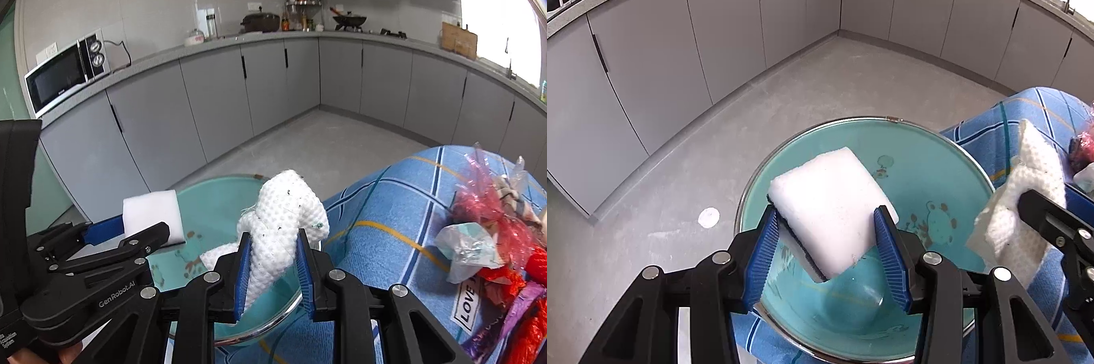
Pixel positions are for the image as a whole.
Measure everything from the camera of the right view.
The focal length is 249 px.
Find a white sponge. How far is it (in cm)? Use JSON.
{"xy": [832, 210], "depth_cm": 11.2}
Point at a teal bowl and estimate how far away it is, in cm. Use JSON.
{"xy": [953, 163], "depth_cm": 22.5}
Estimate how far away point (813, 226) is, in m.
0.104
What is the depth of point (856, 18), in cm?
168.7
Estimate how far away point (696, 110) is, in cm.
101.6
